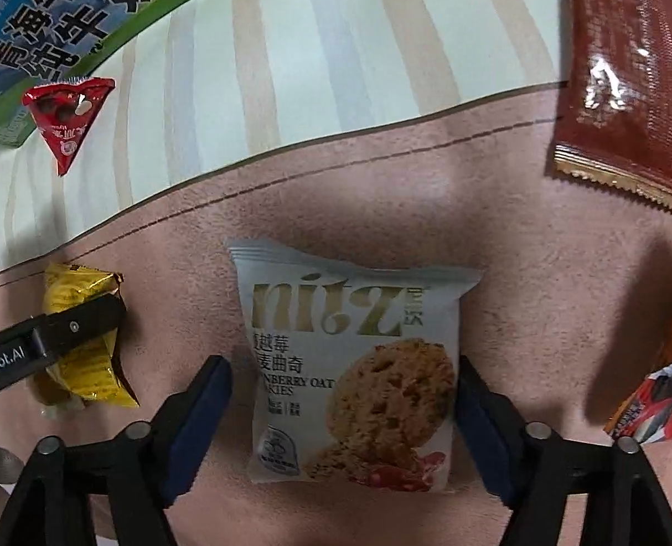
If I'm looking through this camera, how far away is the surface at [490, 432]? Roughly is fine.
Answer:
7 centimetres
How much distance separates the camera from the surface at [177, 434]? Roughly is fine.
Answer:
7 centimetres
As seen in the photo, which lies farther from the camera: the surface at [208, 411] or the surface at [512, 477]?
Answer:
The surface at [208, 411]
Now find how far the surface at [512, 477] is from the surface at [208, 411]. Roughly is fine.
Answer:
8 centimetres
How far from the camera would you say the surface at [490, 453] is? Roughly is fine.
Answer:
7 centimetres
